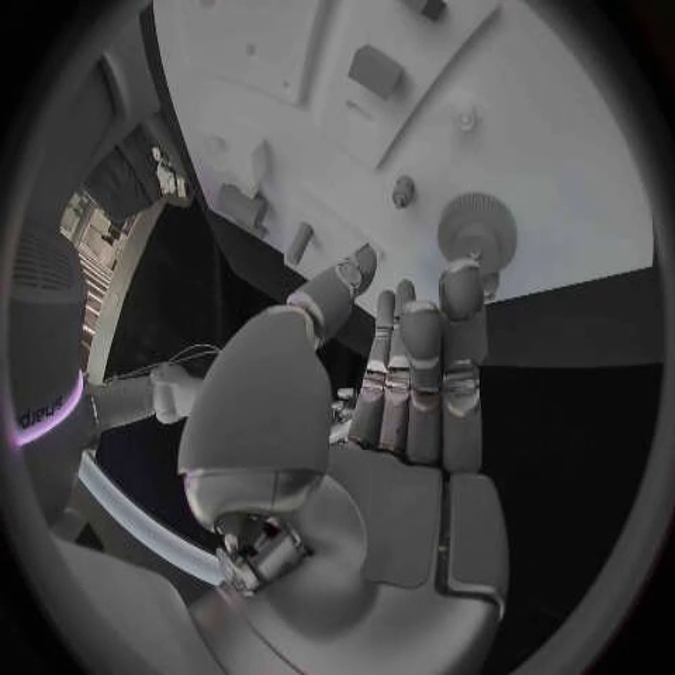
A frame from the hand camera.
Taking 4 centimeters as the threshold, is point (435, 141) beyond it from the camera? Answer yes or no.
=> Yes.
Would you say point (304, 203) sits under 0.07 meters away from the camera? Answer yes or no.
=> No.
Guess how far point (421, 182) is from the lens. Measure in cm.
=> Approx. 10.9 centimeters.
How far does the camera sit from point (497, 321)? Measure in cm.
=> Approx. 18.9 centimeters.
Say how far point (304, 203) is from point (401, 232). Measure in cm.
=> Approx. 9.3 centimeters.
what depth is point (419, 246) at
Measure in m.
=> Approx. 0.160 meters.
